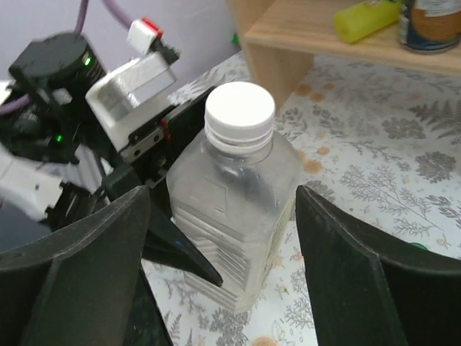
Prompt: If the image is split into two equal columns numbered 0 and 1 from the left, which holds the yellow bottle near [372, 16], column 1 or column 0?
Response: column 1

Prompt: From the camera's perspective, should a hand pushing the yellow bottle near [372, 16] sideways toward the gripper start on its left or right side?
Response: right

